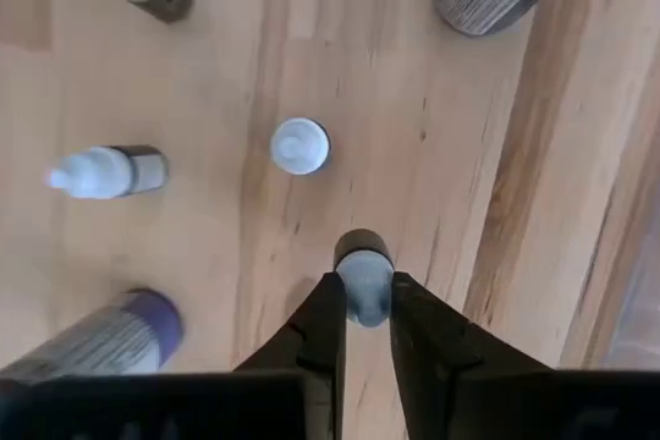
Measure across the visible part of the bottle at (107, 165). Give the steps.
Real span ≈ 1.7 cm
Endpoints: (107, 146), (108, 198)
Apparent span = sqrt((108 - 107)^2 + (198 - 146)^2) = 52 px
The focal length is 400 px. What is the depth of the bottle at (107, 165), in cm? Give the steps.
Depth = focal length * real span / apparent span = 400 * 1.7 / 52 = 13.1 cm
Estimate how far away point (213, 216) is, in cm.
16.4
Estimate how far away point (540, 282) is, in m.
0.161
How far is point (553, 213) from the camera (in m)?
0.155
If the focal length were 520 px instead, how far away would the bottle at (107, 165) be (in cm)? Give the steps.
Depth = focal length * real span / apparent span = 520 * 1.7 / 52 = 17.0 cm
